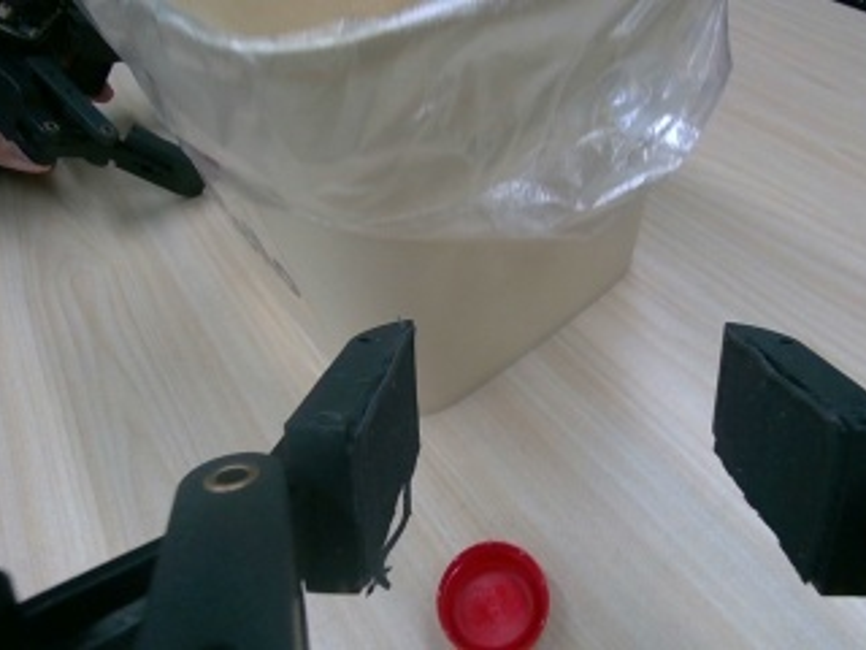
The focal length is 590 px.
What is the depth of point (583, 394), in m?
0.23
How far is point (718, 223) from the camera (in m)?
0.29
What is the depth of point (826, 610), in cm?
17.7
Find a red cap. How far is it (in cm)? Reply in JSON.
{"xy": [493, 589], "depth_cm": 18.0}
